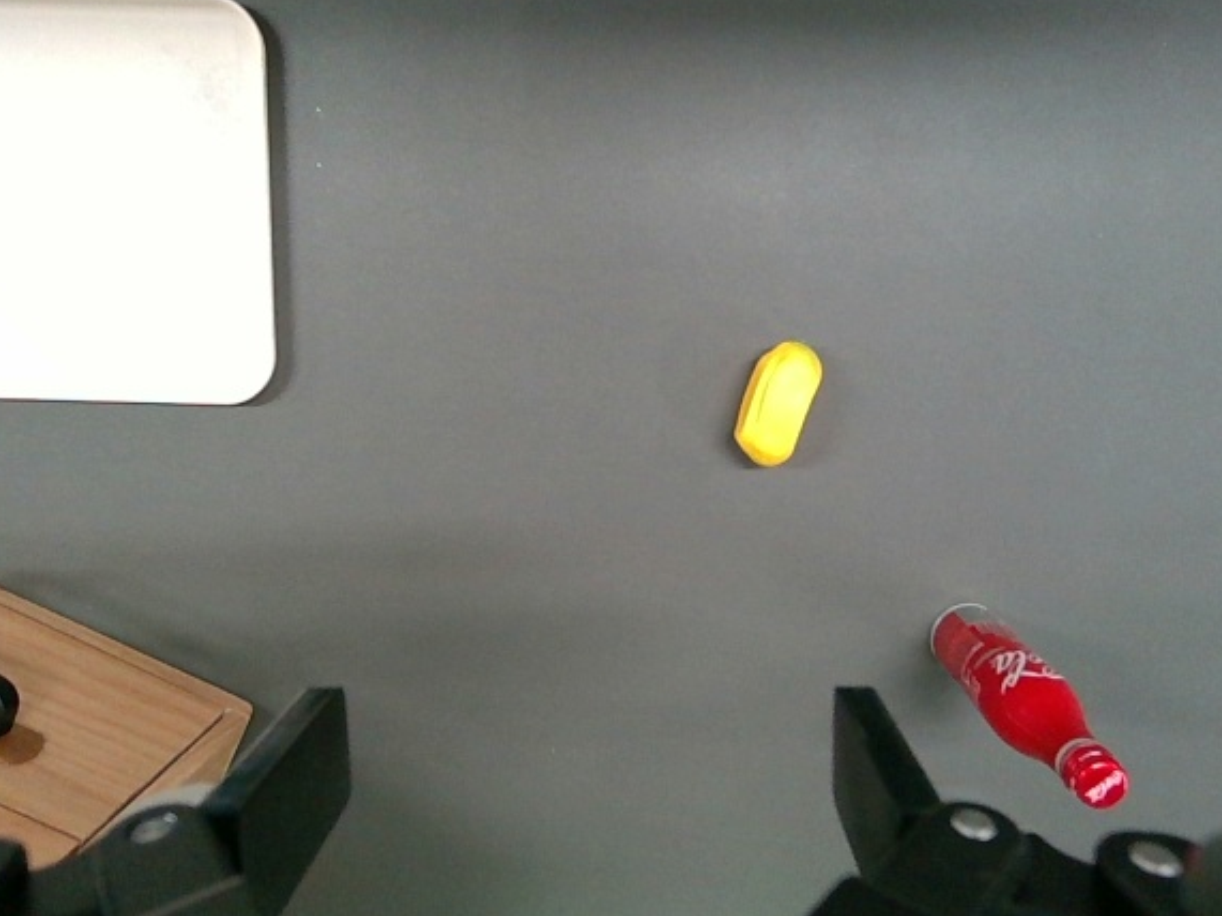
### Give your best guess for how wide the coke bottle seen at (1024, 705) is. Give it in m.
0.052

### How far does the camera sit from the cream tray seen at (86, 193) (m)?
0.547

